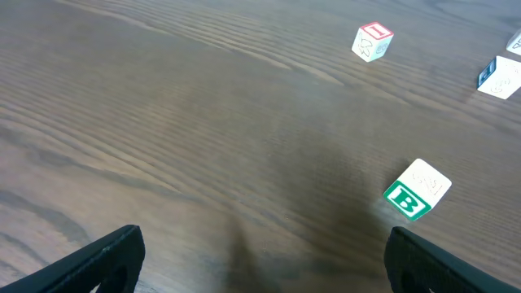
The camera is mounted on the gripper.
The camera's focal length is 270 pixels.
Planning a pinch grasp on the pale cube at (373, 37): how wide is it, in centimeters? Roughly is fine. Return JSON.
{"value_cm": 4}
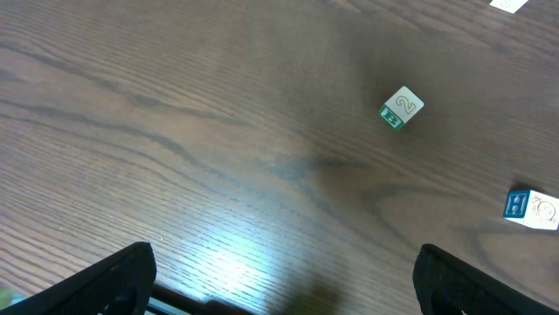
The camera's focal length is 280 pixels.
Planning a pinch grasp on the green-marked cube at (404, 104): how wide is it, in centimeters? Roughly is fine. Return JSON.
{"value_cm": 4}
